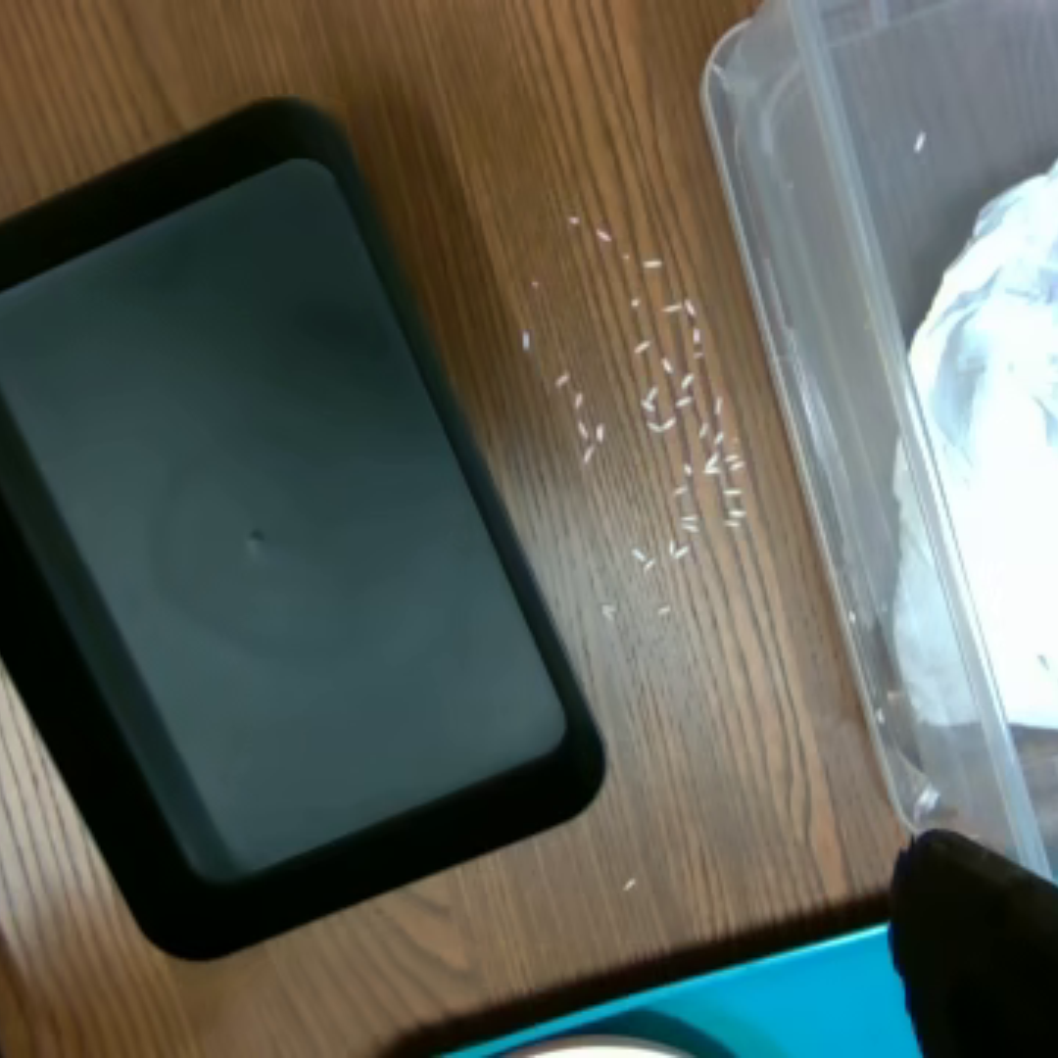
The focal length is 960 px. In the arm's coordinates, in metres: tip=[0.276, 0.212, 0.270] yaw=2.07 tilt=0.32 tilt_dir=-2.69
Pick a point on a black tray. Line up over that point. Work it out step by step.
Black tray: at (151, 377)
Where the gripper would land: (429, 522)
Error right in the image ≈ -0.106 m
Error up in the image ≈ 0.054 m
Image right, in the arm's axes = (cos(yaw), sin(yaw)) = (cos(2.07), sin(2.07)) = (-0.479, 0.878)
Image up, in the arm's axes = (-sin(yaw), cos(yaw)) = (-0.878, -0.479)
Move = error right × image right + error up × image up = -0.106 × (-0.479, 0.878) + 0.054 × (-0.878, -0.479) = (0.003, -0.119) m
Goal = tip + move = (0.276, 0.212) + (0.003, -0.119) = (0.279, 0.093) m
Distance to move = √(0.003² + (-0.119)²) = 0.119 m
Lined up to begin with (within 0.02 m)? 0.119 ≥ 0.02, so no
